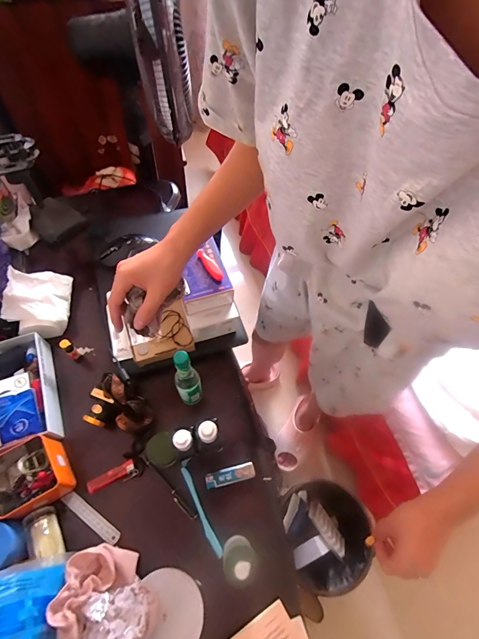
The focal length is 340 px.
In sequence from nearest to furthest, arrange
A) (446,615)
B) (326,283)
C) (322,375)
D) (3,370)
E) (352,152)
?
(352,152), (326,283), (3,370), (322,375), (446,615)

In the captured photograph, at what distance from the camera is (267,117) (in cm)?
30.0

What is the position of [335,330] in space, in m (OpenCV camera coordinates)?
(0.158, 0.019, 0.560)

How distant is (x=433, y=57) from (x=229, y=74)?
0.653 feet

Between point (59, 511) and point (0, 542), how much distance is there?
83mm

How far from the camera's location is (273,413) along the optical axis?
128.8 cm

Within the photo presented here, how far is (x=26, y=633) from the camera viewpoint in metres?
0.39

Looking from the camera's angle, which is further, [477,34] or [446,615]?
[446,615]

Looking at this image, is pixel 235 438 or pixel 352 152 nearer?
pixel 352 152

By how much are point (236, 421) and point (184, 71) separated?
0.73 metres

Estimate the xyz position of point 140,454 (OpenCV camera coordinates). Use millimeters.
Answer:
(-170, 232, 586)

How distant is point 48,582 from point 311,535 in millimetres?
734

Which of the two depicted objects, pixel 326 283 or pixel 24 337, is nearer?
pixel 326 283

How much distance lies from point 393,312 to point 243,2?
28.6cm

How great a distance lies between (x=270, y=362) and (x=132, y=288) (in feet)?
2.48

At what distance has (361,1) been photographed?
0.20 metres

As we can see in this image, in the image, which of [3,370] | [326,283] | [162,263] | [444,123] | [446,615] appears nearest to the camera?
[444,123]

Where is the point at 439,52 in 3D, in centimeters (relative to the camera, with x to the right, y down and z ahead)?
(9.1, -12.2, 15.5)

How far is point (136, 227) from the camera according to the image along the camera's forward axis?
79.4 cm

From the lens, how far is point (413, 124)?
18.6cm

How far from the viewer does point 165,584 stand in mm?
496

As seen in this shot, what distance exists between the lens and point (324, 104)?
0.25 metres

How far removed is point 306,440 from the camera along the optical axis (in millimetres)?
1192
